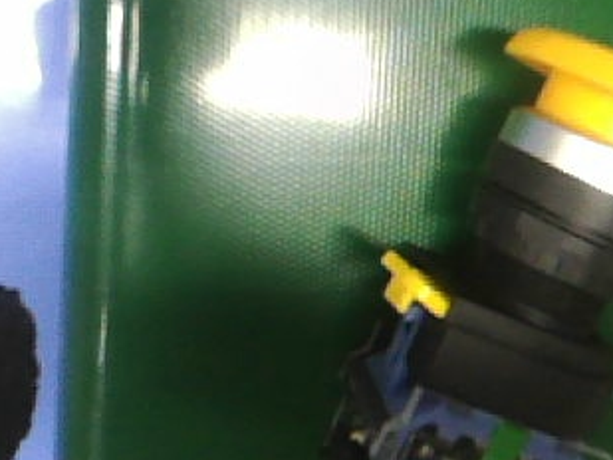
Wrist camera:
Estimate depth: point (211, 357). About 15.9 cm.
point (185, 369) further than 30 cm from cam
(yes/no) no
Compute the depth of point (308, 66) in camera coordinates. Depth: 15.2 cm.
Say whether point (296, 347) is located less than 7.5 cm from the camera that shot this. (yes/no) no
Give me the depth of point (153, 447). About 16.1 cm.
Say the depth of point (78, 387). Around 16.1 cm.
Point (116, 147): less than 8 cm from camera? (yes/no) no
